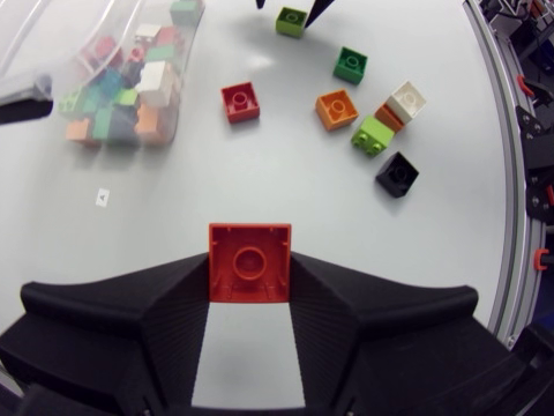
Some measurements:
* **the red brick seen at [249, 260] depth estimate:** 10 cm
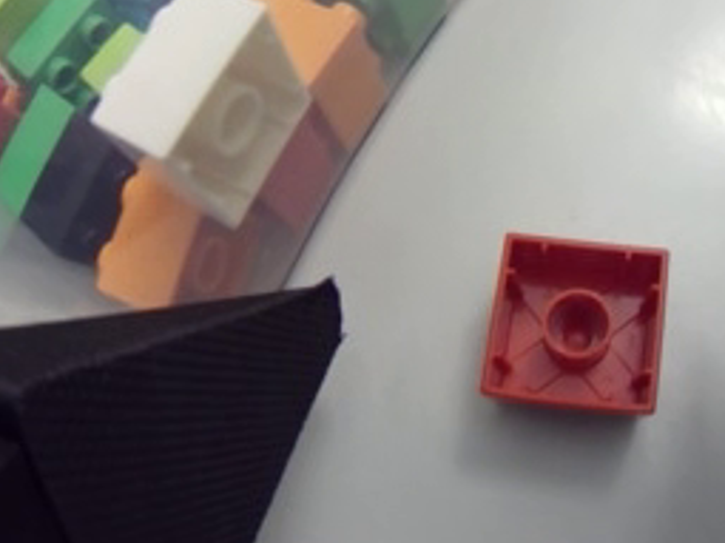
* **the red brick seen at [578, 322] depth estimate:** 12 cm
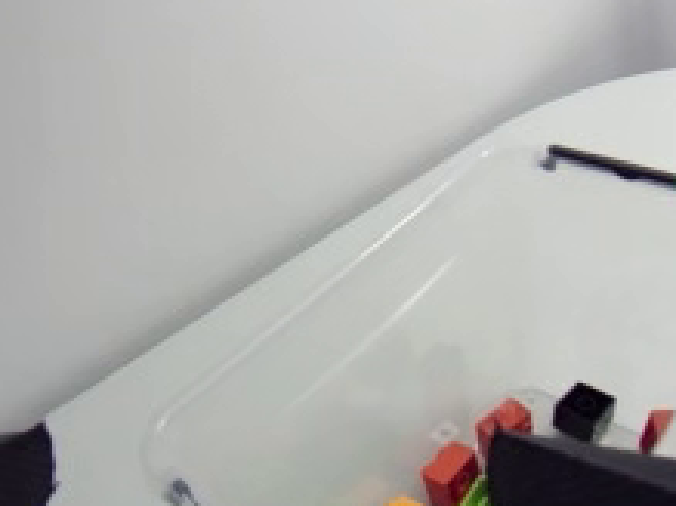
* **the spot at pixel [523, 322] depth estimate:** 46 cm
